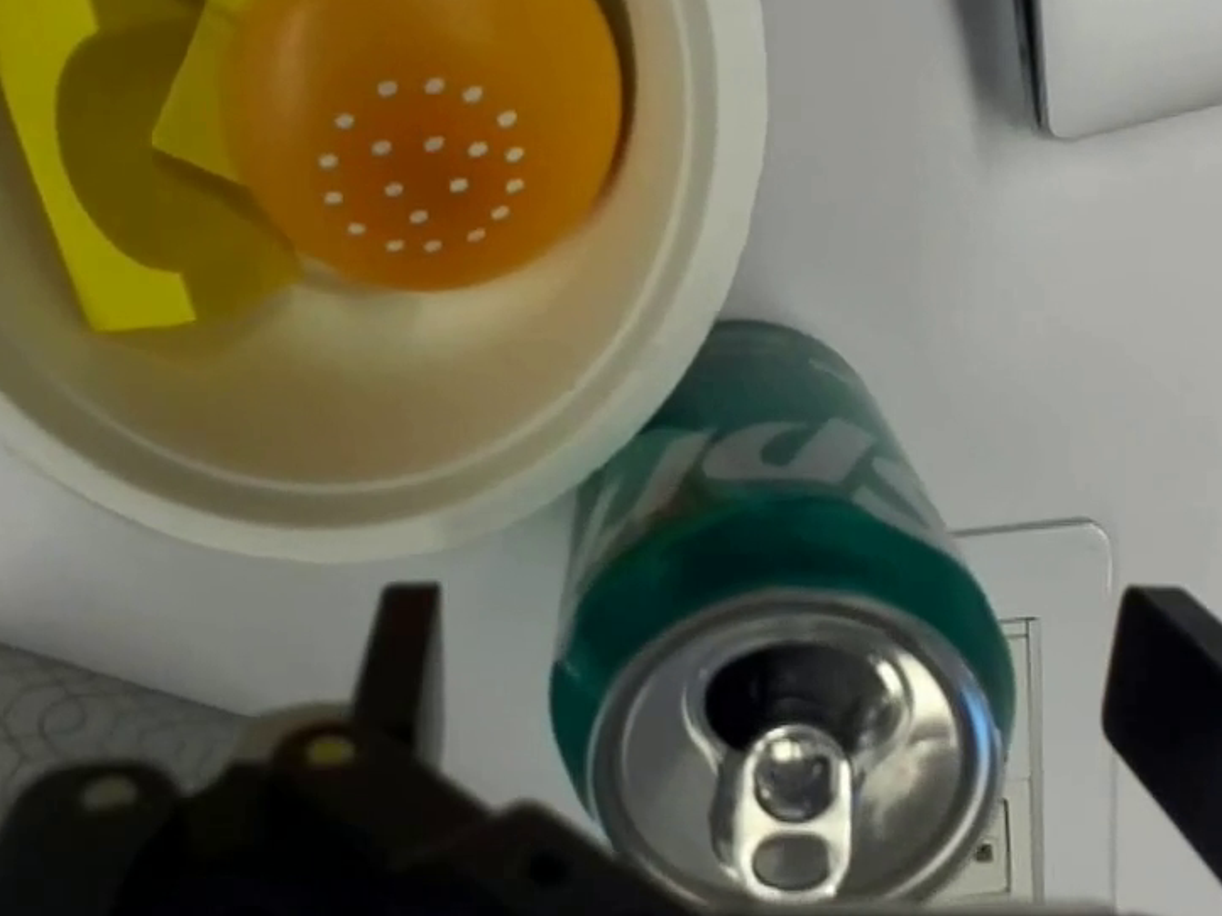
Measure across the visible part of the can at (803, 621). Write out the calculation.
Actual size ≈ 5.8 cm
Edges: (569, 588), (1007, 651)
Apparent size = √((1007 - 569)² + (651 - 588)²) = 443 px
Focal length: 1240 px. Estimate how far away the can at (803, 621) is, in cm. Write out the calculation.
Depth = focal length × actual size / apparent size = 1240 × 5.8 / 443 = 16.2 cm
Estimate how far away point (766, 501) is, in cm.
16.1
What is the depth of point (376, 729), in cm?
12.0
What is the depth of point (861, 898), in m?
0.164
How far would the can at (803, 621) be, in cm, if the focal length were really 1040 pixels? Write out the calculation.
Depth = focal length × actual size / apparent size = 1040 × 5.8 / 443 = 13.6 cm
